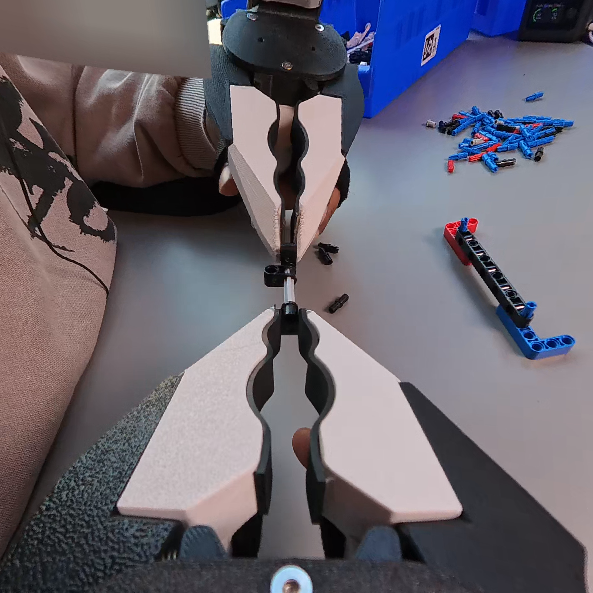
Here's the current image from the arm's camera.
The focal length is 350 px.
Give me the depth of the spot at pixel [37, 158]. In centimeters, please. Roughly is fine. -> 26 centimeters
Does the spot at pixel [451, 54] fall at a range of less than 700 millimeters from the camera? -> Yes
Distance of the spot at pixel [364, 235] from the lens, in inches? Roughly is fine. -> 11 inches
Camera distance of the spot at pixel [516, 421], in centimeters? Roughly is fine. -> 17 centimeters
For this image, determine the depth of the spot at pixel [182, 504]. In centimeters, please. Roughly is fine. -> 6 centimeters
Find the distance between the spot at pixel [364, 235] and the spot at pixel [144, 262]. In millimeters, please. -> 187 millimeters
